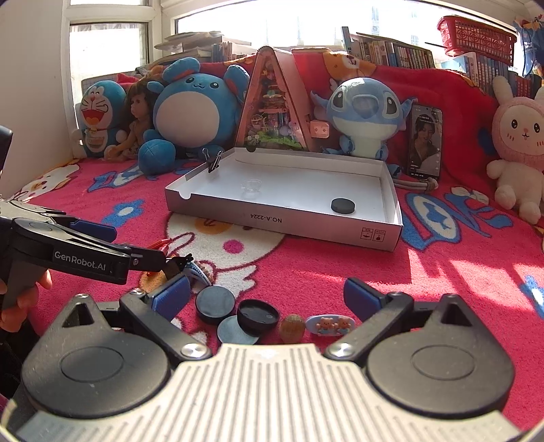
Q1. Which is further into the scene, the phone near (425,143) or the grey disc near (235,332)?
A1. The phone

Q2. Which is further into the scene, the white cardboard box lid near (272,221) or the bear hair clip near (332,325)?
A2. The white cardboard box lid

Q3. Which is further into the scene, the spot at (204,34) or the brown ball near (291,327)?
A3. The spot at (204,34)

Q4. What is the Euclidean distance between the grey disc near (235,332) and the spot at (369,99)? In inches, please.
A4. Around 16.1 inches

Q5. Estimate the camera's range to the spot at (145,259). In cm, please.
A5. Around 18.9 centimetres

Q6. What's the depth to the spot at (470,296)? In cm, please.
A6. Around 18.4 centimetres

